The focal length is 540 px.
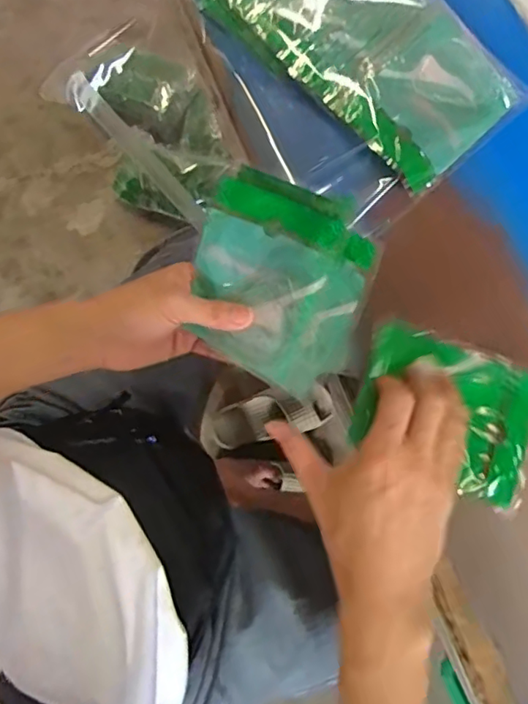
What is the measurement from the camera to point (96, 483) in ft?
1.554

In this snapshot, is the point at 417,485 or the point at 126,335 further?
the point at 126,335

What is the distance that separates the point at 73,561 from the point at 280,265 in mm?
269

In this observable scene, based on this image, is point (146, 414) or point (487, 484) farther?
point (146, 414)

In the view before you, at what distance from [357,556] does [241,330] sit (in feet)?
0.565

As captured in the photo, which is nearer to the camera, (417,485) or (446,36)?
(417,485)

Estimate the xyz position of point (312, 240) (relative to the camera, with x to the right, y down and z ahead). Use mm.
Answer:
(36, -84, 385)

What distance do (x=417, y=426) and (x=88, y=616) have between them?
10.60 inches

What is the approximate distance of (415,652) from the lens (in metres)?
0.346

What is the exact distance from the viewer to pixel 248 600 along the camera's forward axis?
0.582 meters

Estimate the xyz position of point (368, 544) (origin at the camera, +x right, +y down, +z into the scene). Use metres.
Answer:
(0.066, 0.115, 0.355)

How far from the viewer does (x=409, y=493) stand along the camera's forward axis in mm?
356

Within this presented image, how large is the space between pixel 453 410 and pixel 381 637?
0.490 ft

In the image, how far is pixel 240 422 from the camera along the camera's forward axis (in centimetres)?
111.7

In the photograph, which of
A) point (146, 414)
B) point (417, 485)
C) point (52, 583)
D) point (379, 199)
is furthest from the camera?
point (146, 414)

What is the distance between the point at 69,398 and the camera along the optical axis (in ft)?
1.937

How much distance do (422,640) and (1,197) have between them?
1269 millimetres

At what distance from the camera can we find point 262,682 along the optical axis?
584 mm

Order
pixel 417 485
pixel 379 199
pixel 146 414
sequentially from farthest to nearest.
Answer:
1. pixel 146 414
2. pixel 379 199
3. pixel 417 485

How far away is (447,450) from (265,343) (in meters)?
0.147

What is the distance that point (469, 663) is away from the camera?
412 mm

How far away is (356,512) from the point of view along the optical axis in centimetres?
36.2

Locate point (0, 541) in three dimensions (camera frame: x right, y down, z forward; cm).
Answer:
(-17.1, 11.8, 37.4)
